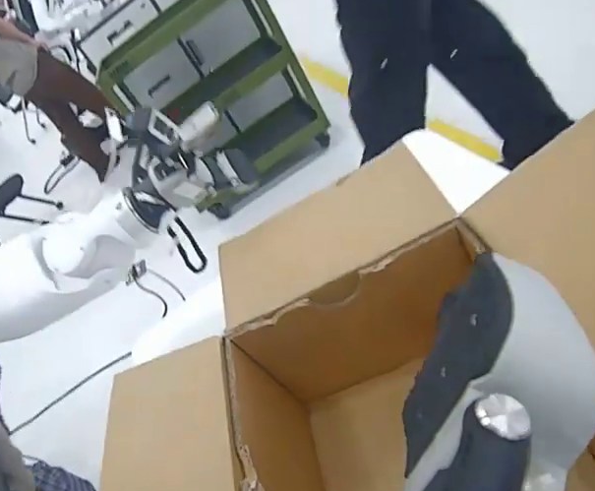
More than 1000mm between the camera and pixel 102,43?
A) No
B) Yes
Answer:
B)
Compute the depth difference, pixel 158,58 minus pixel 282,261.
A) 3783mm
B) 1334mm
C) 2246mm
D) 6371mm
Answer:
B)
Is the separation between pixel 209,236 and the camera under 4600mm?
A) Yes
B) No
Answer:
A)
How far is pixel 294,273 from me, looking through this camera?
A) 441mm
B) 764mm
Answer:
A)
